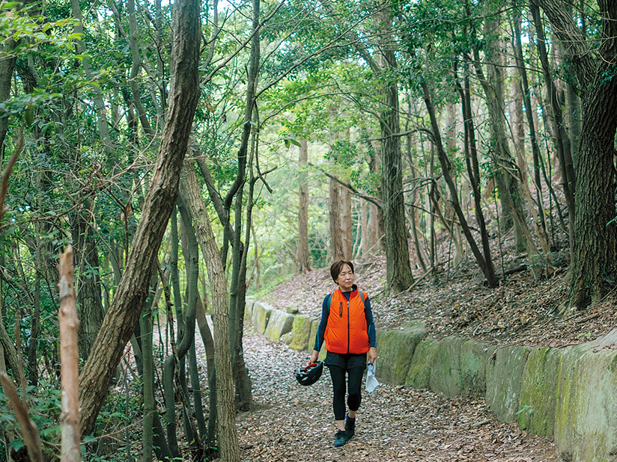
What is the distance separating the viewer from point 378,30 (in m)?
7.99

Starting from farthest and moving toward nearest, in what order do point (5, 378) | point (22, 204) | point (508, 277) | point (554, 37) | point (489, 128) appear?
point (489, 128) → point (508, 277) → point (554, 37) → point (22, 204) → point (5, 378)

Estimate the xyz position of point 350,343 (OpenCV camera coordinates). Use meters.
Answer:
(0.43, 1.14, 5.69)

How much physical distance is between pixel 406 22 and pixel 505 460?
5.68m

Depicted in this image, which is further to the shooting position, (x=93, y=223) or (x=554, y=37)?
(x=554, y=37)

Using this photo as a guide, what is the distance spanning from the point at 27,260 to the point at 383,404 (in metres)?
4.81

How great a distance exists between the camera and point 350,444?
5.85 meters

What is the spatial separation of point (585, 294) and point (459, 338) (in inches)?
73.6

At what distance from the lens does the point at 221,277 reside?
18.4 feet

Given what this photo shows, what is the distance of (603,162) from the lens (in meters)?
5.83

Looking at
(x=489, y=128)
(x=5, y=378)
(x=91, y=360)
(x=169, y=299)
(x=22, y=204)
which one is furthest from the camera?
(x=489, y=128)

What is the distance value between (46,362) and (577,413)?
229 inches

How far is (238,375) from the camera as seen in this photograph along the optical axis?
8086 millimetres

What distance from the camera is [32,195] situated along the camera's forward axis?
479cm

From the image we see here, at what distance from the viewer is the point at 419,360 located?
26.8ft

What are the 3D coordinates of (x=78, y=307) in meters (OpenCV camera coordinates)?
(-2.81, 0.94, 7.02)

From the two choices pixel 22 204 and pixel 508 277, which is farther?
pixel 508 277

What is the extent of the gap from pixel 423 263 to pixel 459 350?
4197 mm

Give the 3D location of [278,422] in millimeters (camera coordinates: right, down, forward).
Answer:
(-386, 2512, 7436)

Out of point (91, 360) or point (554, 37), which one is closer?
point (91, 360)

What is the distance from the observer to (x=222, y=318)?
560 centimetres

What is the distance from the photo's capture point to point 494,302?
7983 mm

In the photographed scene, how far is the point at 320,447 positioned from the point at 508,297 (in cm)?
357
